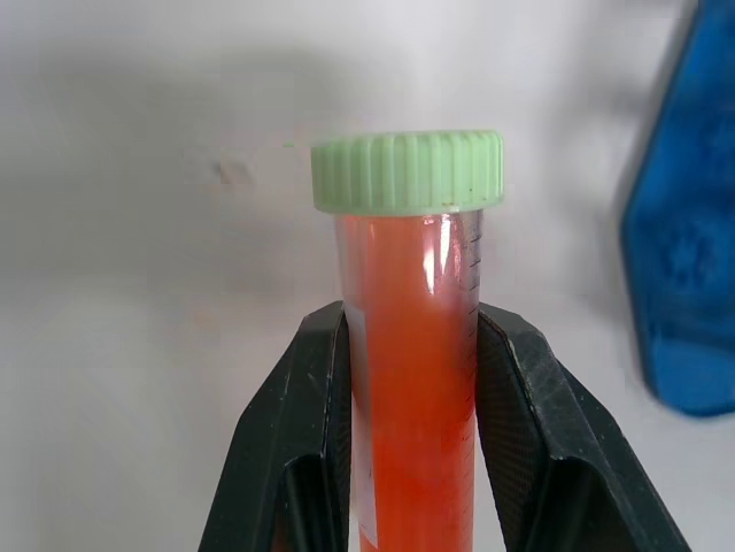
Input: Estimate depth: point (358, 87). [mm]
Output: Point (358, 87) sits about 127 millimetres away.
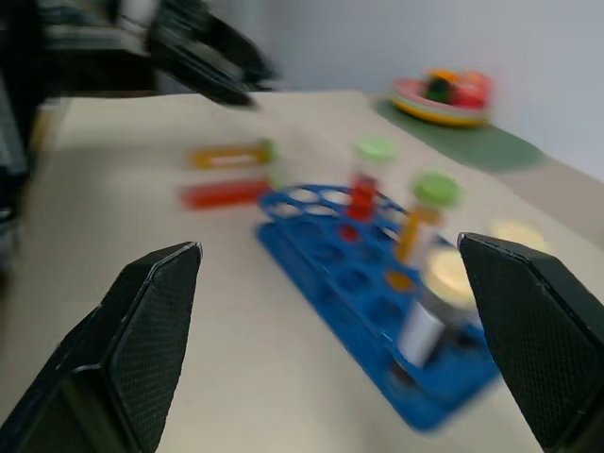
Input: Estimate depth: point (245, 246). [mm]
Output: Point (245, 246) sits about 371 millimetres away.
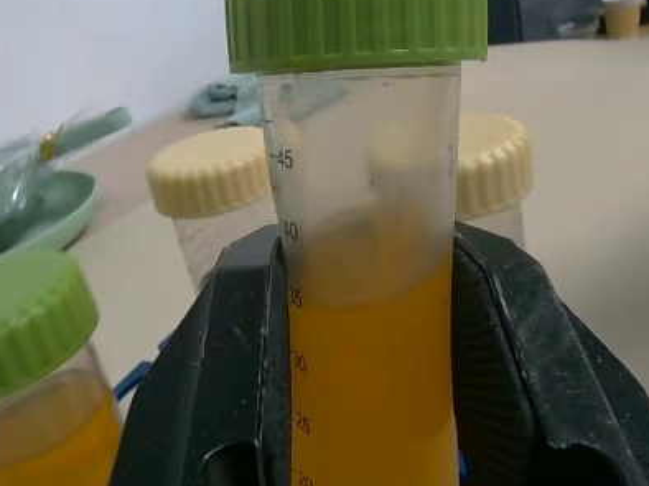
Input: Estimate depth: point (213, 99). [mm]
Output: Point (213, 99) sits about 698 millimetres away.
